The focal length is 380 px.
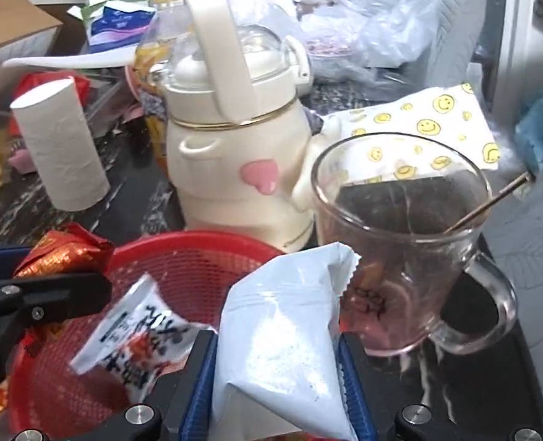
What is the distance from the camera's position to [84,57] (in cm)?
40.2

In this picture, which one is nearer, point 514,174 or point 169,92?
point 169,92

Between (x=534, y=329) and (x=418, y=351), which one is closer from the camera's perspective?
(x=418, y=351)

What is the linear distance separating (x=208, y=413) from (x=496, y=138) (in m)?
1.783

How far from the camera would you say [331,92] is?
0.525 m

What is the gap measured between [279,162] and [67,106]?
0.233 metres

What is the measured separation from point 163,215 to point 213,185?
0.147 m

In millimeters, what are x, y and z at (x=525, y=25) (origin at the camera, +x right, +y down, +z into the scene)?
(1173, -936, 1318)

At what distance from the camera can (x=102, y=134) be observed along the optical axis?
19.31 inches

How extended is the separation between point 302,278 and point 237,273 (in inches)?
4.75

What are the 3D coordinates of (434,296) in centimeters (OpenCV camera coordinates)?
(7.9, 3.6, 17.1)

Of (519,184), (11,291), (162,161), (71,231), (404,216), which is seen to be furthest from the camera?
(162,161)

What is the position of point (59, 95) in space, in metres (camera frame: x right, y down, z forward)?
(-0.195, -0.118, 0.300)

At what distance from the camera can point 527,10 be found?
127.3 centimetres

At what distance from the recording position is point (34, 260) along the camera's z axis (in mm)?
135

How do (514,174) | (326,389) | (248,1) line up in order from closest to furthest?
1. (326,389)
2. (248,1)
3. (514,174)

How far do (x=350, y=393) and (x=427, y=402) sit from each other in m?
0.138

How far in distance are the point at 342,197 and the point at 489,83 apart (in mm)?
1954

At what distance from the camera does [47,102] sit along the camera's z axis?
295mm

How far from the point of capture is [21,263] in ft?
0.453

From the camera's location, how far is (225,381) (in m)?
0.090

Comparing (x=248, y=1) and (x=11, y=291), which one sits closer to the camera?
(x=11, y=291)

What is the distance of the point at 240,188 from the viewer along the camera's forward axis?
21.6cm
